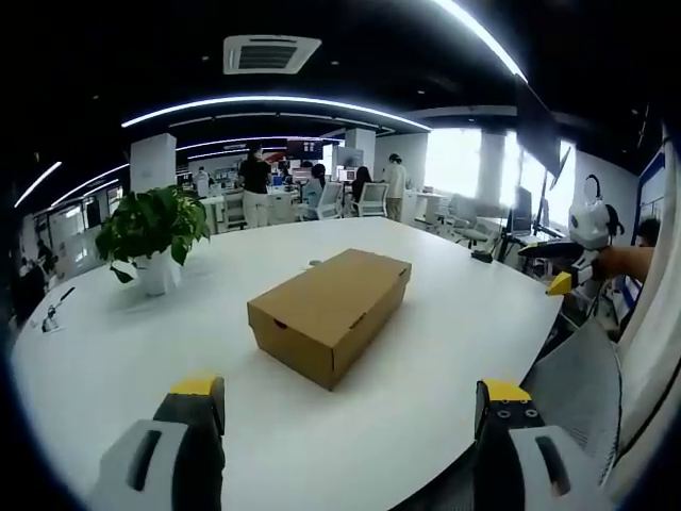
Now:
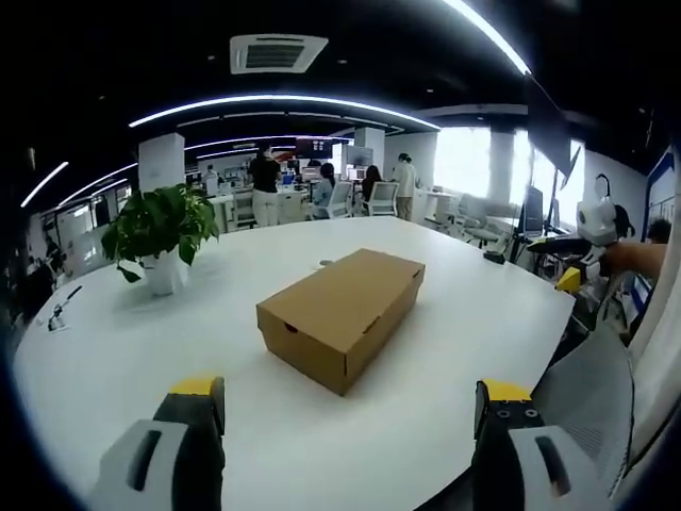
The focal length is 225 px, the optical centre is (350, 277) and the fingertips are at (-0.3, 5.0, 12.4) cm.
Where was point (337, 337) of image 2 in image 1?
[324, 332]
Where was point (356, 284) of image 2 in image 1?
[344, 283]
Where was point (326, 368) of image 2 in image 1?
[314, 364]
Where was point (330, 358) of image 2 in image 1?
[318, 353]
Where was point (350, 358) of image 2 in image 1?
[337, 352]
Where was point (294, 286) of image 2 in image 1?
[283, 285]
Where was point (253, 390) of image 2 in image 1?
[247, 387]
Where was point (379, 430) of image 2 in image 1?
[367, 424]
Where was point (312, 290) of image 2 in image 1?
[301, 288]
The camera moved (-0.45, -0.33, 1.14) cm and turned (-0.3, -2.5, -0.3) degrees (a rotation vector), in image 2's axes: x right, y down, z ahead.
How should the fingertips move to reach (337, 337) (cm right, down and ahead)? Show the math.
Same point in image 1: (324, 332)
Lens distortion: small
Without the rotation = (324, 332) rotated by (0.3, 2.5, 0.3) degrees = (334, 330)
Disparity in y = 330 - 337 = -7 px, too small to triangulate
Depth ≈ 25.2 cm
Right of the camera ≈ -1.6 cm
Down from the camera ≈ 6.9 cm
Offset = (right, down, depth) - fingertips = (-1.6, 6.9, 25.2) - (-0.3, 5.0, 12.4) = (-1.3, 1.9, 12.8) cm
Between the fingers? no
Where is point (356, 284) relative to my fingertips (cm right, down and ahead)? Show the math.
Same point in image 1: (344, 283)
Lens distortion: small
Without the rotation = (344, 283) rotated by (0.3, 2.5, 0.3) degrees = (354, 282)
Disparity in x = 354 - 356 = -2 px, too small to triangulate
Depth ≈ 36.6 cm
Right of the camera = (x - centre x) × depth / focal length = (356 - 350) × 36.6 / 225 = 1.0 cm
Down from the camera = (y - centre y) × depth / focal length = (284 - 277) × 36.6 / 225 = 1.1 cm
Offset = (right, down, depth) - fingertips = (1.0, 1.1, 36.6) - (-0.3, 5.0, 12.4) = (1.3, -3.9, 24.2) cm
Between the fingers? no
